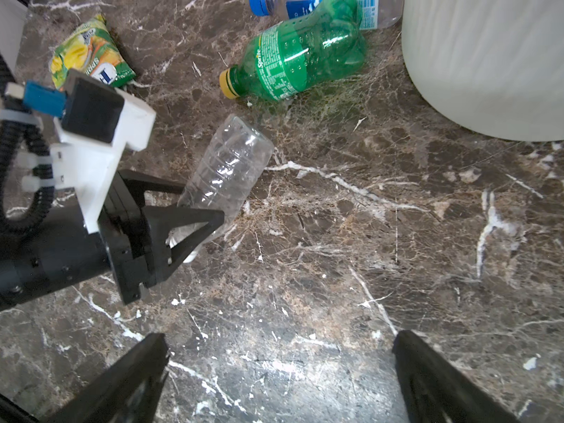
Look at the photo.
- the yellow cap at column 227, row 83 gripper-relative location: left by 58mm / up by 86mm / forward by 248mm
